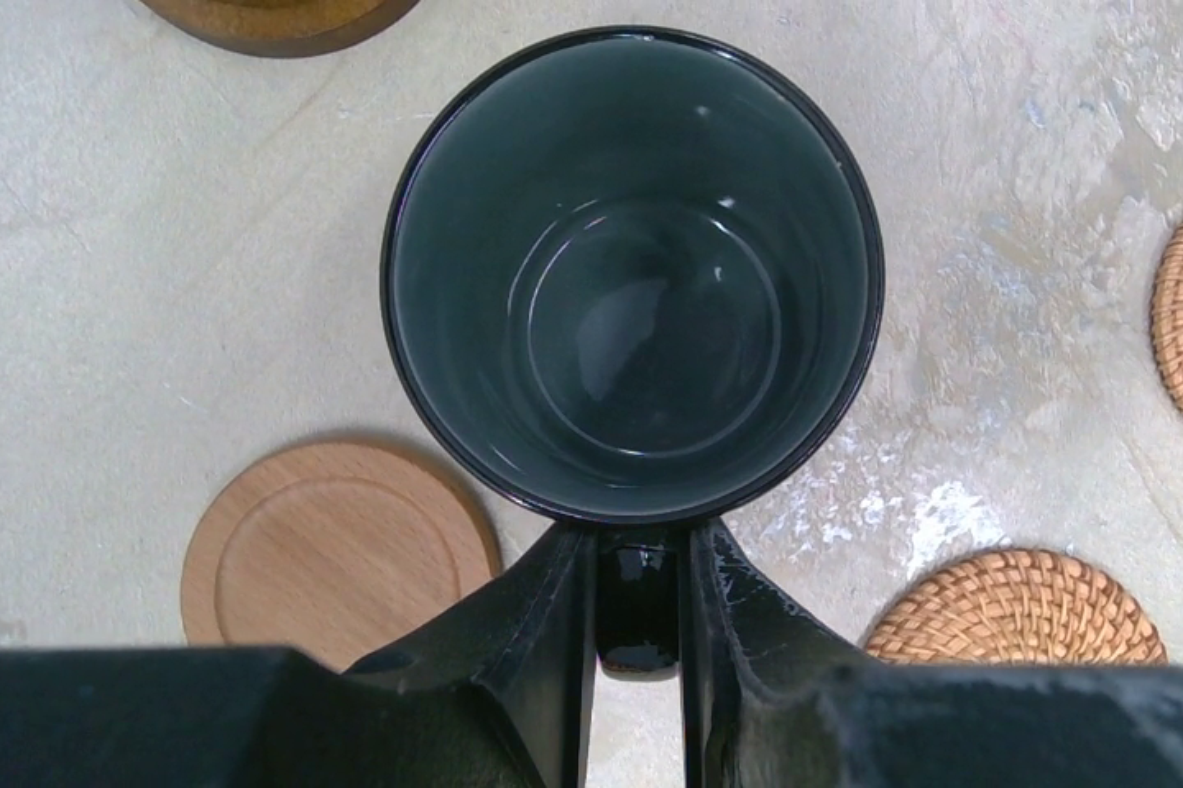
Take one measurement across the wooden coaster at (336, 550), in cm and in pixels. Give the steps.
Physical size ≈ 8.9 cm
Opposite edges: (185, 630), (451, 479)
Apparent size = √((451 − 185)² + (630 − 479)²) = 306 px
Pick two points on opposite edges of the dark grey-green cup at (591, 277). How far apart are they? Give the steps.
Physical size ≈ 8.6 cm
Opposite edges: (383, 294), (881, 255)
Apparent size = √((881 − 383)² + (294 − 255)²) = 500 px
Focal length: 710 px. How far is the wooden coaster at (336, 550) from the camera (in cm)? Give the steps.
Distance = focal length × physical size / apparent size = 710 × 8.9 / 306 = 20.7 cm
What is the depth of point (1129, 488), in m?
0.23
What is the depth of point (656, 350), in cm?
15.8
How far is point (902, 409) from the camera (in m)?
0.22
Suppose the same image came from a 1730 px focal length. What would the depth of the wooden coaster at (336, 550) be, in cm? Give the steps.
Distance = focal length × physical size / apparent size = 1730 × 8.9 / 306 = 50.3 cm
